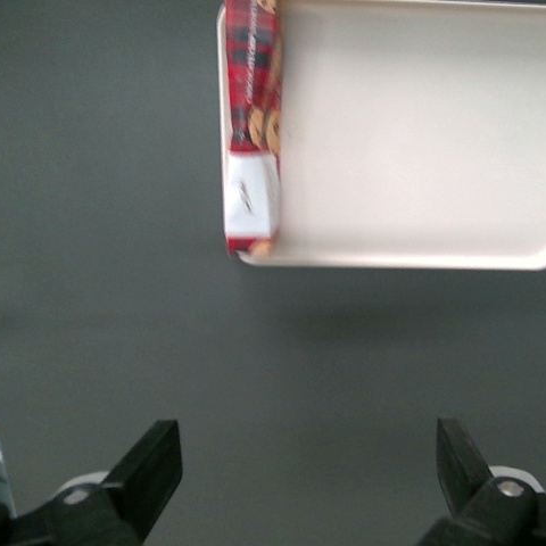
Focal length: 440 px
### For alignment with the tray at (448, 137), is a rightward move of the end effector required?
Yep.

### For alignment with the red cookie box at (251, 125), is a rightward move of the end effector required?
Nope.

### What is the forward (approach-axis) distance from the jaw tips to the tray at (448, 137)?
Looks like 32.3cm.

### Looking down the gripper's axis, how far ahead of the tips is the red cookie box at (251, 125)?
Approximately 28.0cm.

